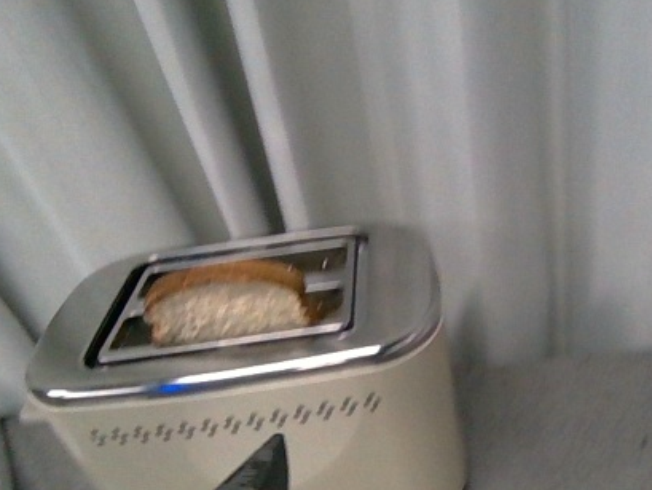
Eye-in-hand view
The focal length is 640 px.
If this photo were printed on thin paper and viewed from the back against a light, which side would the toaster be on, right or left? right
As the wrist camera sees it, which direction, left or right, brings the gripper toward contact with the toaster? left
